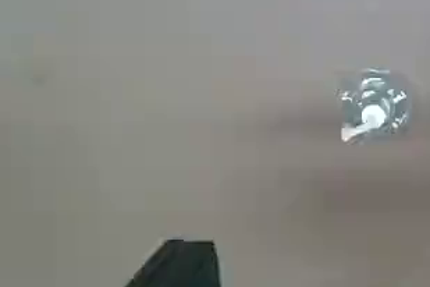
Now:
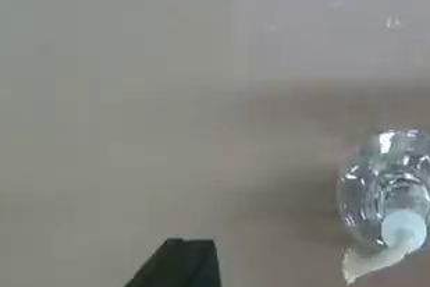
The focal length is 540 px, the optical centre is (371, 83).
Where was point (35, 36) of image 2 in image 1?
[161, 20]
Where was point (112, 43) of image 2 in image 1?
[206, 23]
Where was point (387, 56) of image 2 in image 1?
[369, 30]
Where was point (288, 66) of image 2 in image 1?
[311, 36]
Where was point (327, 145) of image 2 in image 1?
[334, 83]
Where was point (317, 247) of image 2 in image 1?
[328, 145]
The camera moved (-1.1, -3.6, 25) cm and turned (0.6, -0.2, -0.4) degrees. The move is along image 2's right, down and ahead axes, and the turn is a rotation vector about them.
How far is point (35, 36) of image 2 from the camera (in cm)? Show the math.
Match in image 1: (161, 20)
Lens distortion: small
With the camera's turn undone = (161, 20) rotated by (-0.6, 0.2, 0.4) degrees = (164, 24)
Parallax in x = 164 - 35 = 129 px
Pixels from centre = 164 - 371 = -207 px
Depth = (focal length * move right - pixels from centre * move ahead) / parallax = (540 * (-1.1) - (-207) * 25) / 129 = (-594 - (-5175)) / 129 = 4581 / 129 = 35.5 cm
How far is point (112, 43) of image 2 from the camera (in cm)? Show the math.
Match in image 1: (206, 23)
Lens distortion: small
With the camera's turn undone = (206, 23) rotated by (-0.6, 0.2, 0.4) degrees = (209, 28)
Parallax in x = 209 - 112 = 97 px
Pixels from centre = 209 - 371 = -162 px
Depth = (focal length * move right - pixels from centre * move ahead) / parallax = (540 * (-1.1) - (-162) * 25) / 97 = (-594 - (-4050)) / 97 = 3456 / 97 = 35.6 cm
